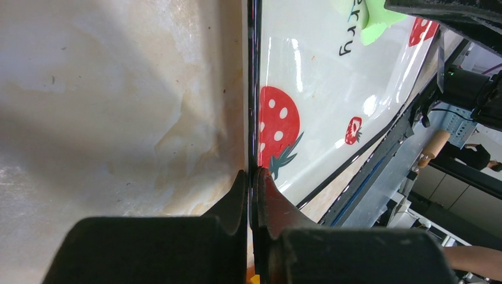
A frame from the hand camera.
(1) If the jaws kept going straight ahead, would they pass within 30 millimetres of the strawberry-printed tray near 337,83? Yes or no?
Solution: No
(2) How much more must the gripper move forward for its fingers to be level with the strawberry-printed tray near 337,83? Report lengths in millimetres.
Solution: Approx. 75 millimetres
